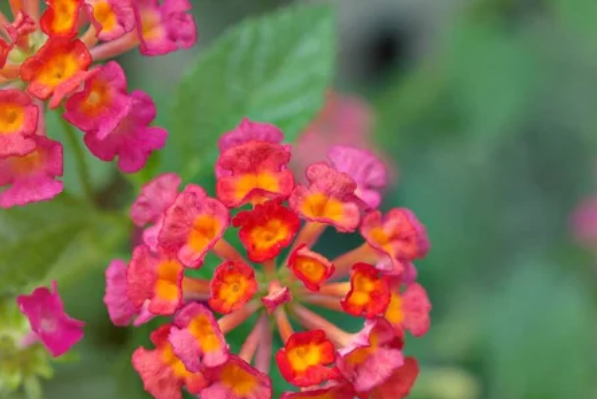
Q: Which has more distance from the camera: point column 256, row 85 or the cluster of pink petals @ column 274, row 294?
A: Point column 256, row 85.
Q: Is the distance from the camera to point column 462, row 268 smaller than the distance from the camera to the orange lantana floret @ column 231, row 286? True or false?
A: False.
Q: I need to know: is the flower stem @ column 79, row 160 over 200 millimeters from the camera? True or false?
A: False.
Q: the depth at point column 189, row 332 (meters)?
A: 0.127 meters.
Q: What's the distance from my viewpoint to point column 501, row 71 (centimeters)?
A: 25.0 centimeters.
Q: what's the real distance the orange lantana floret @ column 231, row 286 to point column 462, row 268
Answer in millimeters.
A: 128 millimeters.
